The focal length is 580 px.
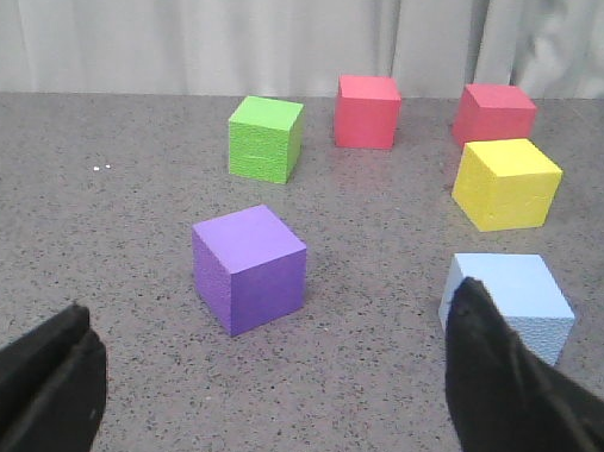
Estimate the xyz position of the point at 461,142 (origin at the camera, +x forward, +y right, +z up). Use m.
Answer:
(0.653, 0.177, 0.093)

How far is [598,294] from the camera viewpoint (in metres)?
0.471

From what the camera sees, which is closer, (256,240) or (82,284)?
(256,240)

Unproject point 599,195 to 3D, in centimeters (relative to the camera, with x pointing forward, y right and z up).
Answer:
(59.5, 29.7, 3.0)

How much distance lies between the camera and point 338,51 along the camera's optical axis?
0.722m

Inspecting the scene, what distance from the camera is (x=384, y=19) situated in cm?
70.4

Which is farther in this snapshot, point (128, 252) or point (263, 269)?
point (128, 252)

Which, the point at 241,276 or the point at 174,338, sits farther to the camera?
the point at 174,338

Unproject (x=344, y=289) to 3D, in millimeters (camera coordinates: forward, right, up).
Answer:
(454, 33, -49)

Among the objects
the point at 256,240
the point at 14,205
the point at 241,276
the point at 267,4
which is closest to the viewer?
the point at 241,276

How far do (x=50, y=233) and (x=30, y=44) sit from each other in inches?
11.96

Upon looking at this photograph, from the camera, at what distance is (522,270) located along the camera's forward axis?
1.294 ft

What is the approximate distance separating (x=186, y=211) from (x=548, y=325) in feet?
1.020

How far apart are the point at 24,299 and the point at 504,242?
394 mm

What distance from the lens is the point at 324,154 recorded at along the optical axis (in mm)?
627

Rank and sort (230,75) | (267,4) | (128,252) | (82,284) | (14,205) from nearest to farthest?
1. (82,284)
2. (128,252)
3. (14,205)
4. (267,4)
5. (230,75)

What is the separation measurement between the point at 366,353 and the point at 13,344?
1.104 ft

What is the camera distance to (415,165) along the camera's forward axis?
618mm

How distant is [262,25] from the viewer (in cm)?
69.1

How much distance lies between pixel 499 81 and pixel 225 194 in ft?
1.389

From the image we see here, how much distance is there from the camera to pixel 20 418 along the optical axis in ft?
0.260

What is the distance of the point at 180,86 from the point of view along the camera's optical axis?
0.723 metres

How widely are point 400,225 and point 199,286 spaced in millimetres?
197
